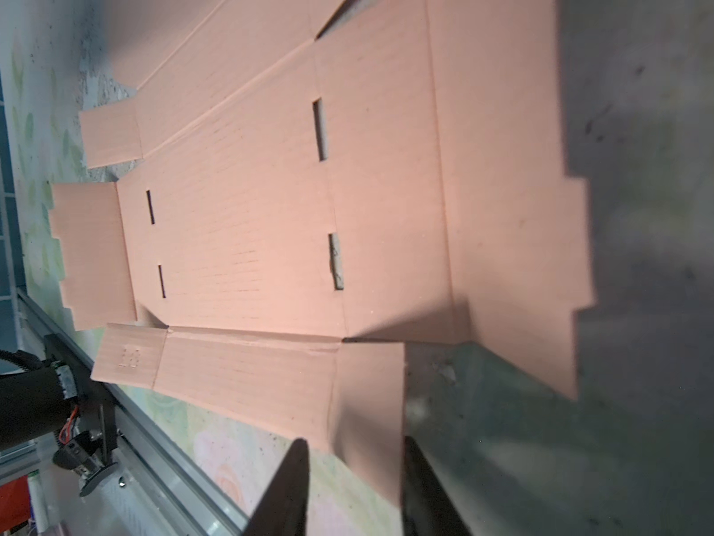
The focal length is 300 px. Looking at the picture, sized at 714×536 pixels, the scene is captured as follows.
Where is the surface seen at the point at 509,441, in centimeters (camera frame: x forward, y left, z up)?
(8.6, -4.4, -4.7)

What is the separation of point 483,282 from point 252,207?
102mm

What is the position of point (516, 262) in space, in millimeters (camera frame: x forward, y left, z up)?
(81, -42, 1)

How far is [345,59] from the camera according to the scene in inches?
4.09

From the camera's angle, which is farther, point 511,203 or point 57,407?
point 57,407

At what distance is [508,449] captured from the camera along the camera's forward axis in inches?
3.41

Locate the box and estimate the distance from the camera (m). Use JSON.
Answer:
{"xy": [246, 233], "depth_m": 0.142}

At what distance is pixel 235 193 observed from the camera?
0.472 feet

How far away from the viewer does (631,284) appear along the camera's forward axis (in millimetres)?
70

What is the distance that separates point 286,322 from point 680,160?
0.126 meters

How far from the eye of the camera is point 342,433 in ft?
0.303

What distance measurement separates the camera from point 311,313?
0.406 feet

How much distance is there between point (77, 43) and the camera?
0.237m

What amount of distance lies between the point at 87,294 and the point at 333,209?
20.5 centimetres

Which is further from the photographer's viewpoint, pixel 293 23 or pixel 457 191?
pixel 293 23

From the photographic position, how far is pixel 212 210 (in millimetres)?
156

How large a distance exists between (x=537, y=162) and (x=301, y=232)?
82 millimetres

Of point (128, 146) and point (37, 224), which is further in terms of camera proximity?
point (37, 224)
